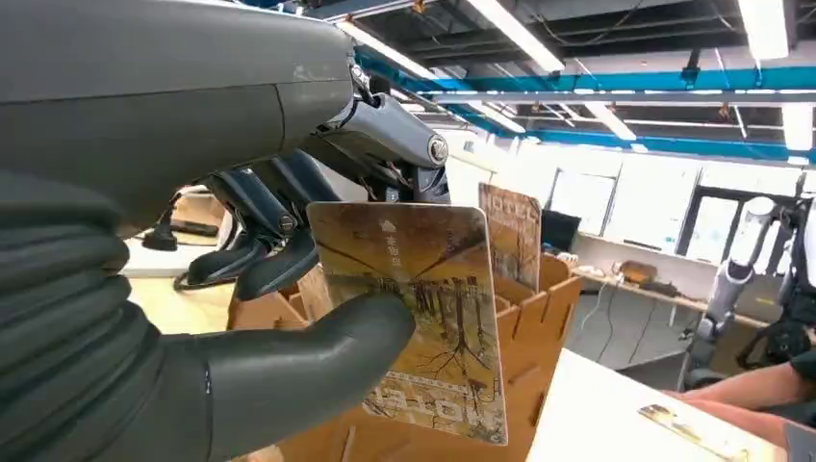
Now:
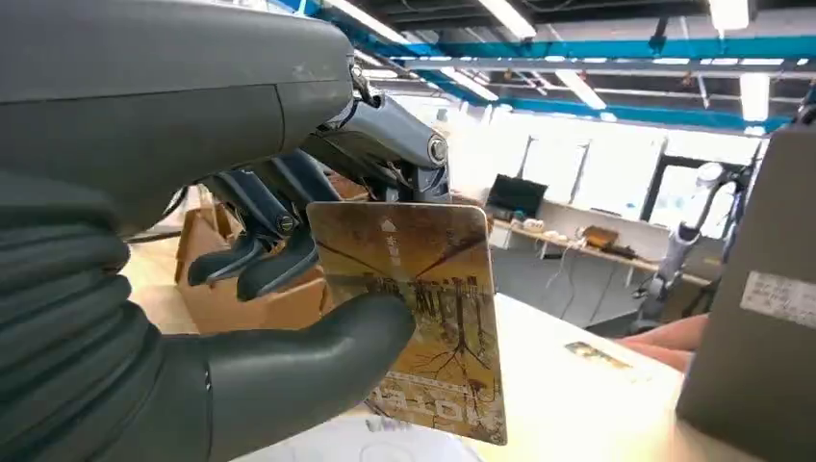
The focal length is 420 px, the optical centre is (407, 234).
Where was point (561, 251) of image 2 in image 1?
[598, 287]
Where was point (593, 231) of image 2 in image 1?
[630, 266]
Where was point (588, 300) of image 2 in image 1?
[627, 340]
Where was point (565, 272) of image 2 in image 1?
[602, 310]
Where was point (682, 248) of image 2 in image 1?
[733, 287]
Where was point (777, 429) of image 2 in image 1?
out of view
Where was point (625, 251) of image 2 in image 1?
[667, 288]
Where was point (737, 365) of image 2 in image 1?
out of view
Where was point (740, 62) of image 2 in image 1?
[778, 92]
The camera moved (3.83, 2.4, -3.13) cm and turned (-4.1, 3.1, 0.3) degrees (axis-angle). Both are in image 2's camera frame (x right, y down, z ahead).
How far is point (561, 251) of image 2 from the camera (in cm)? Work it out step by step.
Match in image 1: (598, 287)
Lens distortion: small
With the camera's turn undone = (598, 287) rotated by (4.1, -3.1, -0.3) degrees = (570, 255)
Shift in x = 570 - 561 = 9 px, too small to triangulate
Depth ≈ 255.2 cm
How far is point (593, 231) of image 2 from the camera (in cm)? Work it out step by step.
Match in image 1: (630, 266)
Lens distortion: small
With the camera's turn undone = (630, 266) rotated by (4.1, -3.1, -0.3) degrees = (601, 234)
Shift in x = 601 - 593 = 8 px, too small to triangulate
Depth ≈ 250.9 cm
